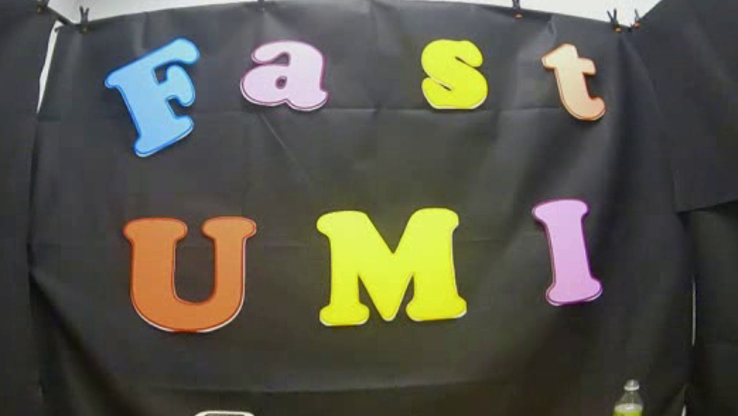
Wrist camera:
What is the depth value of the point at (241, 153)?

Approximately 103.4 cm.

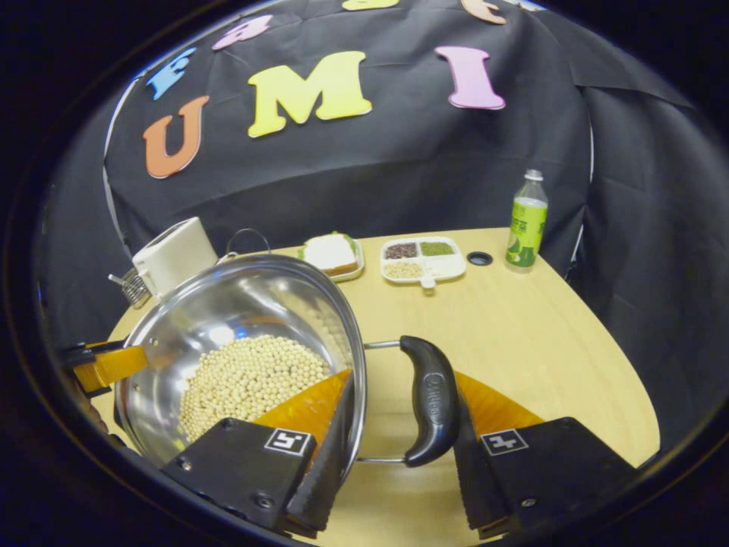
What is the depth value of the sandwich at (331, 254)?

Approximately 49.6 cm.

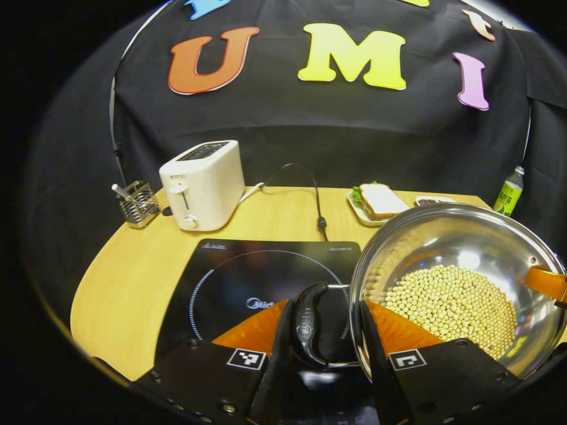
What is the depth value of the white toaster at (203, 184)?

Approximately 35.4 cm.

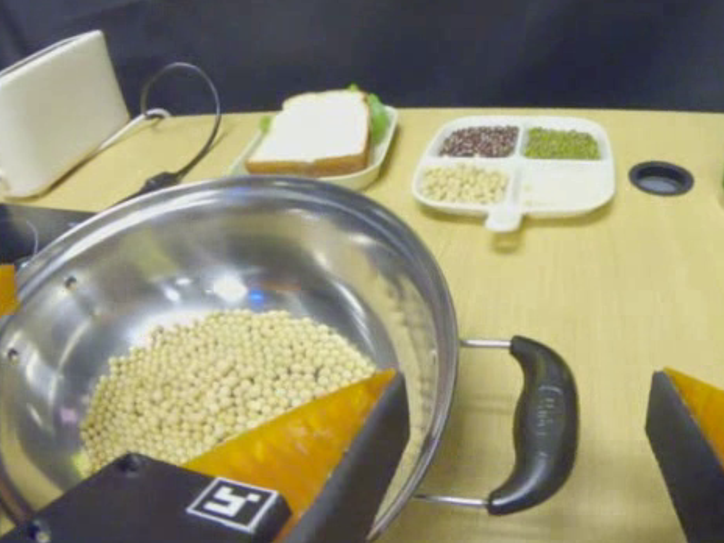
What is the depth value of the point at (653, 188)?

Approximately 34.2 cm.

